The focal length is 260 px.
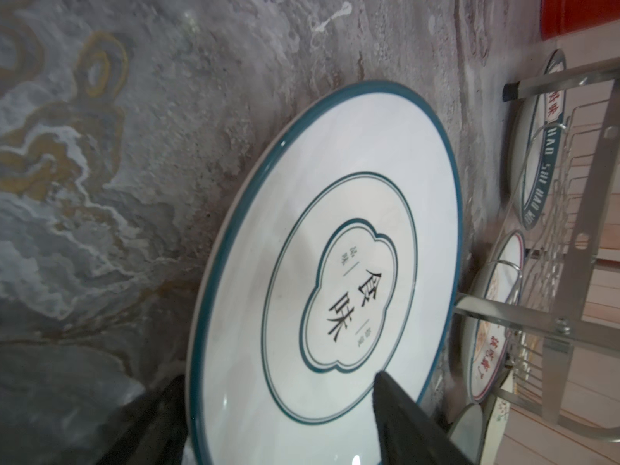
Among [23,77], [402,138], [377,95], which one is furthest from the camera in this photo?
[402,138]

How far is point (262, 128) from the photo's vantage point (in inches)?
3.96

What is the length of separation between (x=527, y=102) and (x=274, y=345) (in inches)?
14.02

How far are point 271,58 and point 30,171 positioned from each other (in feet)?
0.274

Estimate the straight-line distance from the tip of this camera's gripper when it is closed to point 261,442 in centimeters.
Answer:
3.5

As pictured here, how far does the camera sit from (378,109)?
0.390ft

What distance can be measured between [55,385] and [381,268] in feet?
0.512

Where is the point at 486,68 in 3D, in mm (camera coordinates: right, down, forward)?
(154, -136, 256)

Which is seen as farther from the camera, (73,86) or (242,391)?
(242,391)

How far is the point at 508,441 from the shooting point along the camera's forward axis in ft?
2.313

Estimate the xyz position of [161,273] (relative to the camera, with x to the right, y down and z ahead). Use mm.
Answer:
(-49, 13, 80)

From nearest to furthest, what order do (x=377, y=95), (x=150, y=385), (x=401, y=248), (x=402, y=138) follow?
(x=150, y=385), (x=377, y=95), (x=402, y=138), (x=401, y=248)

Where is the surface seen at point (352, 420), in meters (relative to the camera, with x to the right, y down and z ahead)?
(0.025, 0.109, 0.163)

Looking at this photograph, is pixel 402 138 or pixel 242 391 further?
pixel 402 138

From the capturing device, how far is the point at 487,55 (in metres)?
0.253

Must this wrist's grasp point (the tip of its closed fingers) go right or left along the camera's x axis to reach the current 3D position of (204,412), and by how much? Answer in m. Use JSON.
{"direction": "left", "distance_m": 0.021}

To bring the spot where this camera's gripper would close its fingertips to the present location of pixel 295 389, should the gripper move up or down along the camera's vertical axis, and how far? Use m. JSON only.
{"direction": "down", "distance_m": 0.018}

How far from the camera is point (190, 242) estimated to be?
8.6 cm

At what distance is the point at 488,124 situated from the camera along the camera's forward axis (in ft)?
0.923

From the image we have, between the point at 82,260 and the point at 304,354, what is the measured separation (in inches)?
3.91

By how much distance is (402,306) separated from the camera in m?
0.193

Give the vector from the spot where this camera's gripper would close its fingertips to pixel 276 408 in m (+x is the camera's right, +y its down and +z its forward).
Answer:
(-0.003, 0.022, 0.024)

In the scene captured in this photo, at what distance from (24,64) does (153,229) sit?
0.151 feet

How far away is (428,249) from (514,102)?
0.815 ft

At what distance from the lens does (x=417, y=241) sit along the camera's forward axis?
7.44 inches

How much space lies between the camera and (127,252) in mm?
73
